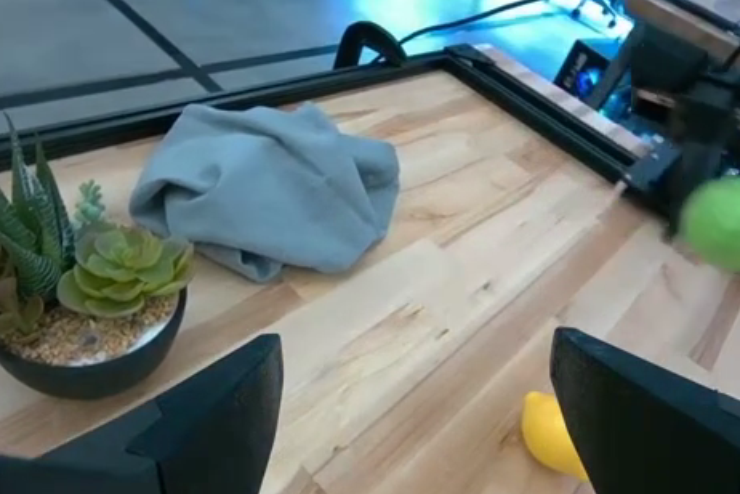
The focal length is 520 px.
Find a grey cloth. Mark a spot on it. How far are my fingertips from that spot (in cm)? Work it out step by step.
Where the fingertips would meet: at (415, 354), depth: about 11.0 cm
Grey cloth: at (268, 186), depth: about 38.6 cm
Ahead = object depth - fingertip depth = 38.6 - 11.0 = 27.6 cm
Right of the fingertips: about -8.4 cm
Down from the fingertips: about -7.6 cm
Straight-line distance = sqrt(ahead^2 + right^2 + down^2) = sqrt(27.6^2 + (-8.4)^2 + (-7.6)^2) = 29.8 cm
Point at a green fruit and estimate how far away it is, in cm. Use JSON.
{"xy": [737, 218], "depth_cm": 24.8}
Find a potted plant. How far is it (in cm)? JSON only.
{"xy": [71, 287], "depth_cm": 25.8}
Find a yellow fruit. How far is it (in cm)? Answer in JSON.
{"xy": [545, 433], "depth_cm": 33.6}
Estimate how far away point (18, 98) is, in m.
1.78
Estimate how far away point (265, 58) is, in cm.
247.6
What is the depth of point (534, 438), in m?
0.34
